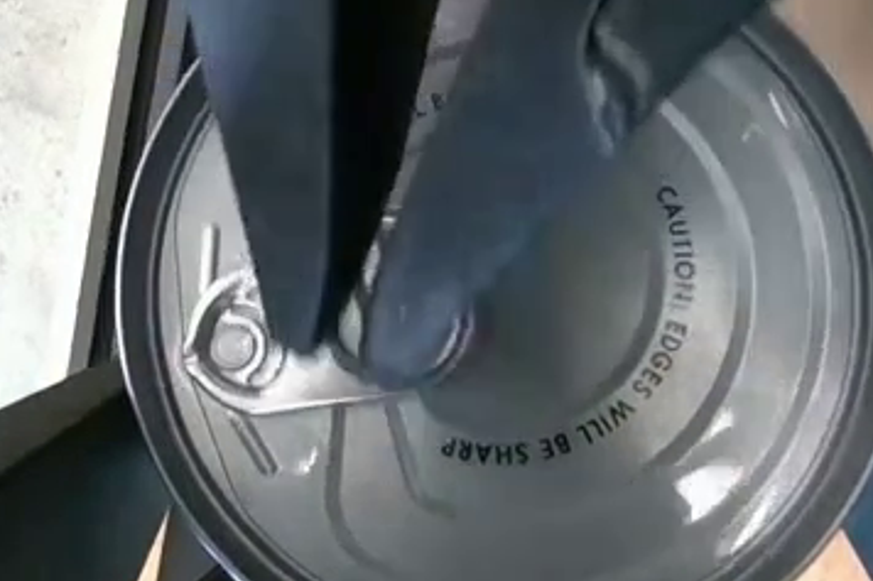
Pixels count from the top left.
Q1. Check the distance from my fingertips to the single tin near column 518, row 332. (in cm)
A1. 2.6 centimeters

